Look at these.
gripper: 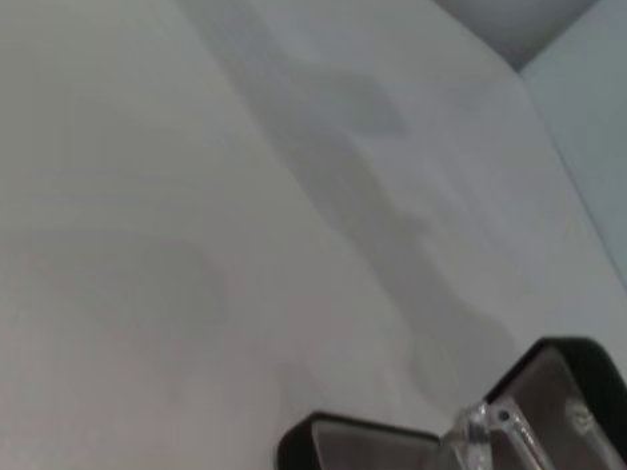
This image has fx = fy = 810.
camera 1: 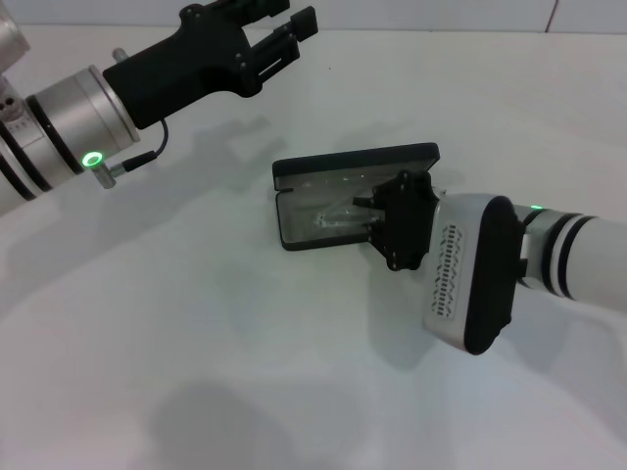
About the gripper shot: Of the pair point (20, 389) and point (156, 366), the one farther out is point (156, 366).
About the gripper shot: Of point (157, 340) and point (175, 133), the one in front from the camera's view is point (157, 340).
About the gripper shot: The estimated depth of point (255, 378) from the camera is 23 cm.
